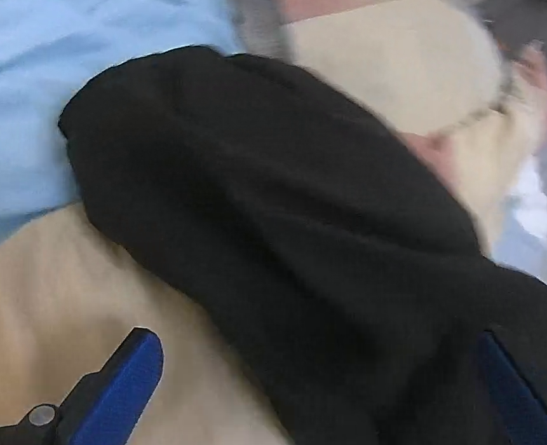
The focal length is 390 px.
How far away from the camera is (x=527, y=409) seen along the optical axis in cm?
6.9

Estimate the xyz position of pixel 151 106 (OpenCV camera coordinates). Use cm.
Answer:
(-4.3, -4.0, 12.8)

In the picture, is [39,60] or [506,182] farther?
[506,182]

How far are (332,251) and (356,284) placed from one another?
1.3 centimetres

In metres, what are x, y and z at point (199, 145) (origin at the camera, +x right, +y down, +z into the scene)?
(-0.024, -0.024, 0.123)

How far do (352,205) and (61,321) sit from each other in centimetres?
10.4

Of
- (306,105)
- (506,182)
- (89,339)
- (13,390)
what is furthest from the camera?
(506,182)

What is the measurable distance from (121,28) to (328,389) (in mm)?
208

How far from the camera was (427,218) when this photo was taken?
0.419ft

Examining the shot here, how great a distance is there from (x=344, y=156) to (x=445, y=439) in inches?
4.26

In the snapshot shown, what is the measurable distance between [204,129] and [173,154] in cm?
1.3

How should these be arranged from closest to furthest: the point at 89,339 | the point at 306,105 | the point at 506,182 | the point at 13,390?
the point at 13,390
the point at 89,339
the point at 306,105
the point at 506,182

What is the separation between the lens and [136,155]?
0.429 ft

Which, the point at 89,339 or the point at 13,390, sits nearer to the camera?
the point at 13,390

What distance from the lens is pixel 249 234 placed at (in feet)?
0.417

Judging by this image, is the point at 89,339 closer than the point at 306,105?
Yes

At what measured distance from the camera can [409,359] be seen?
0.121 m

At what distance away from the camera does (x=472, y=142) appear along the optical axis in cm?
27.3

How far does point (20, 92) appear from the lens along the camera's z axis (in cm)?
14.3

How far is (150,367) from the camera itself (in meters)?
0.105

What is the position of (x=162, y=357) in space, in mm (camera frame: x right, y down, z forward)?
(-35, 41, 113)

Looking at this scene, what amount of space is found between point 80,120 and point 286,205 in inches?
3.45

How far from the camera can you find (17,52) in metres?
0.142
